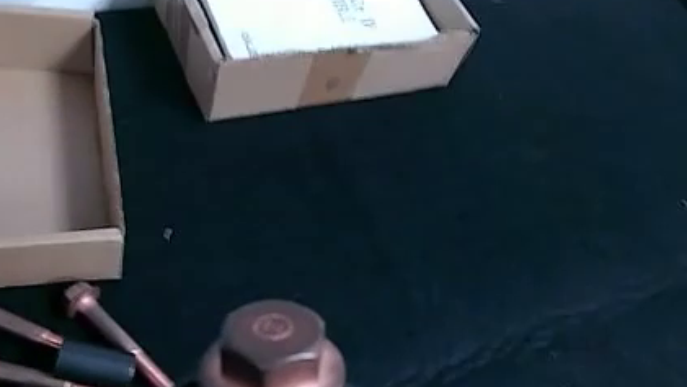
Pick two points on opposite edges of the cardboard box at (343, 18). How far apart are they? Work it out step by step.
Physical size ≈ 19.7 cm
Edges: (165, 27), (469, 13)
Size in the image = √((469 − 165)² + (27 − 13)²) = 304 px
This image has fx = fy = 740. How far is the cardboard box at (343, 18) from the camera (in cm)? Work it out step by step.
Distance = focal length × physical size / size in the image = 740 × 19.7 / 304 = 48.0 cm
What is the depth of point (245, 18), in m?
0.44
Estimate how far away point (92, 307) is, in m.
0.35
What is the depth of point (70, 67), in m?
0.42
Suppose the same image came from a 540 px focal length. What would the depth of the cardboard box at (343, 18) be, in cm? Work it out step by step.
Distance = focal length × physical size / size in the image = 540 × 19.7 / 304 = 35.0 cm
